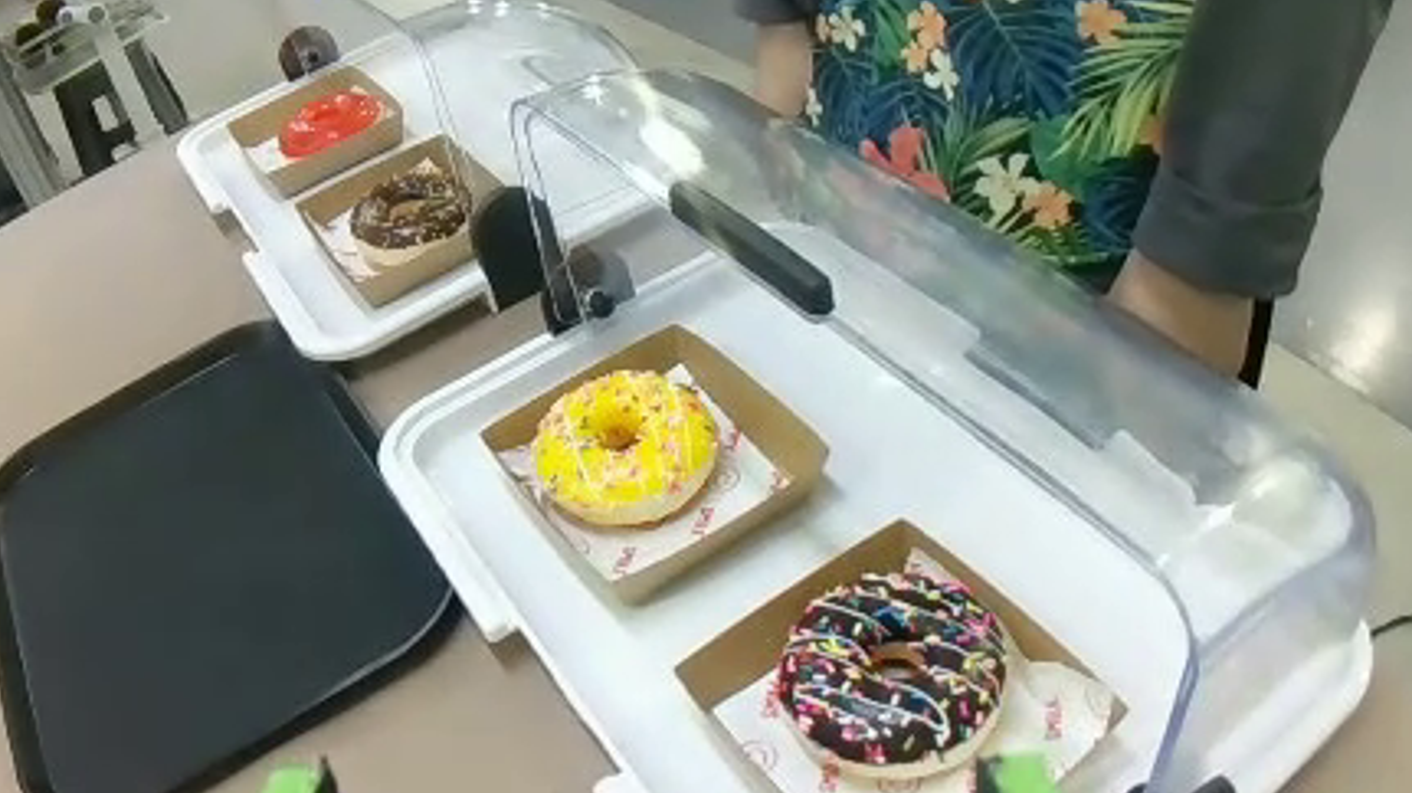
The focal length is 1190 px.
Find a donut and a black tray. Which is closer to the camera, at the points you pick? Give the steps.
Donut: pixel (896, 660), depth: about 43.6 cm
Black tray: pixel (204, 568), depth: about 63.8 cm
Comparison: 43.6 < 63.8
Closer to the camera: donut
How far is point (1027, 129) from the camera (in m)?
0.562
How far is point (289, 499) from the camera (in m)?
0.662
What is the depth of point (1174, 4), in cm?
47.4
